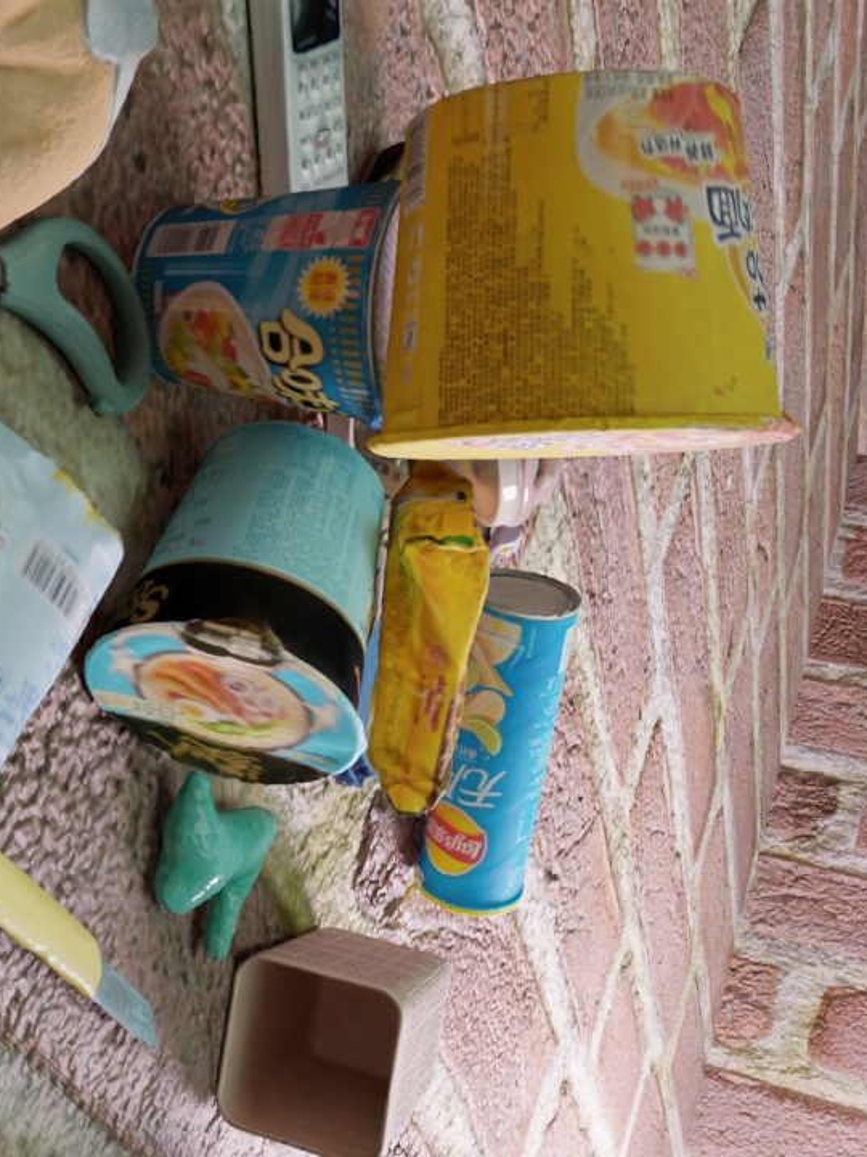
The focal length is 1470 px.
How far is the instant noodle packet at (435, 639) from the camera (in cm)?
63.3
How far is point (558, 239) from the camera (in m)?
0.430
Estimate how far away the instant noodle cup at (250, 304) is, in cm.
56.3
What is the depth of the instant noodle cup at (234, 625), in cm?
59.3
